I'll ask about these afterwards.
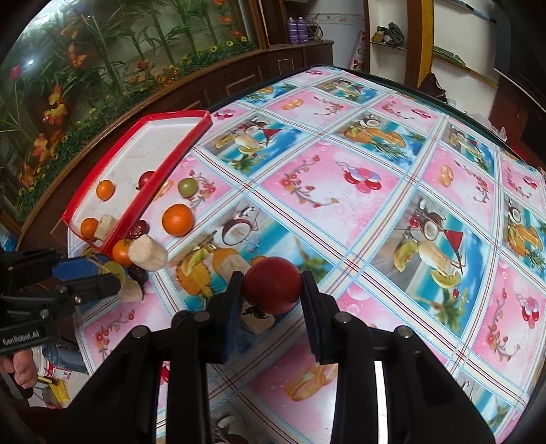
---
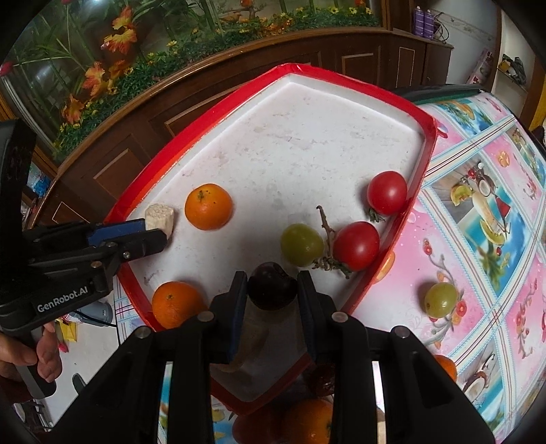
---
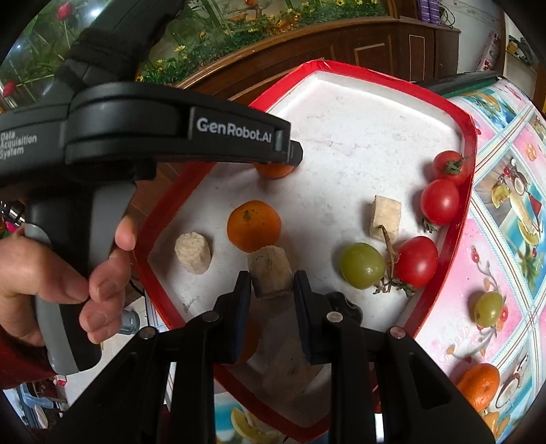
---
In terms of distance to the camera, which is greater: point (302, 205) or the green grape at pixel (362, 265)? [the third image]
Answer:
Point (302, 205)
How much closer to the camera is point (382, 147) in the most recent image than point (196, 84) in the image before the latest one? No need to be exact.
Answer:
45 centimeters
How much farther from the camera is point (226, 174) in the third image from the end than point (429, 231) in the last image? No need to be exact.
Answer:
15 centimeters
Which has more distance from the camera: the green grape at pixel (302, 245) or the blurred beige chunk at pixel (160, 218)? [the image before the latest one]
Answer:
The blurred beige chunk
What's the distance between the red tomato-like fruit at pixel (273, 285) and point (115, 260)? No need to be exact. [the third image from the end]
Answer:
~20 centimeters
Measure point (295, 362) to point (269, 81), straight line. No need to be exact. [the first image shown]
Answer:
~57 centimeters
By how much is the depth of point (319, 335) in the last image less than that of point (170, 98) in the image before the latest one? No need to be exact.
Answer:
53 centimeters
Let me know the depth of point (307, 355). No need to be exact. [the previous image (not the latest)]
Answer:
~9 centimeters
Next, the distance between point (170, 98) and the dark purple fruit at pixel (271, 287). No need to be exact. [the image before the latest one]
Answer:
~78 centimeters
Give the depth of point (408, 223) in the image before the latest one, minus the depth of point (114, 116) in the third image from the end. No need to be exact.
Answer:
-55 centimeters
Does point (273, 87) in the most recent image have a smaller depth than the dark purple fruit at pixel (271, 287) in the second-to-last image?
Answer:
No
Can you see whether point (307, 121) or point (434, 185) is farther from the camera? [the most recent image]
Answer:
Point (307, 121)
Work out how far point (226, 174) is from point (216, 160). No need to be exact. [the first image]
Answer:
~4 centimeters
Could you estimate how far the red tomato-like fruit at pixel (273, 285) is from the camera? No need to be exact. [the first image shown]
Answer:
~10 centimeters
